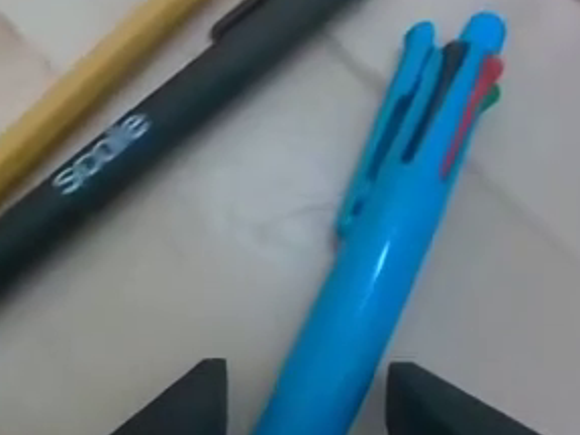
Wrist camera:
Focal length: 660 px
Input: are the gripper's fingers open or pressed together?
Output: they're open, with a gap between them.
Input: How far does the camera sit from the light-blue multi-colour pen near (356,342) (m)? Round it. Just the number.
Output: 0.10
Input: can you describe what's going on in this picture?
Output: a few pens or pen-like sticks are lying on a pale surface, including a bright blue one, a dark one with light lettering and a yellowish-tan one. two dark gripper fingers show at the bottom edge, on either side of the blue one.
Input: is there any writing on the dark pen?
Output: yes, it has light-coloured lettering along its side.
